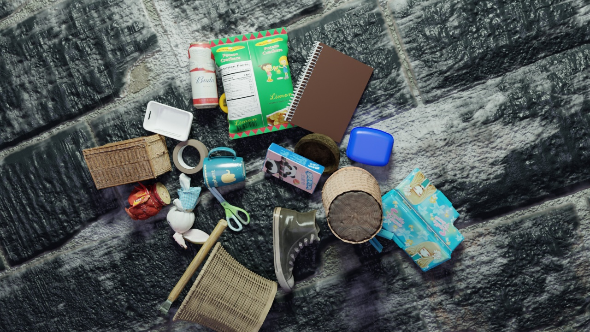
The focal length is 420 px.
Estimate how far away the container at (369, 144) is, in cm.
109.2
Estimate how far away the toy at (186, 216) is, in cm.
117.2
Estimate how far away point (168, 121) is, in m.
1.13
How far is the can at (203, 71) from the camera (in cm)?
112.0
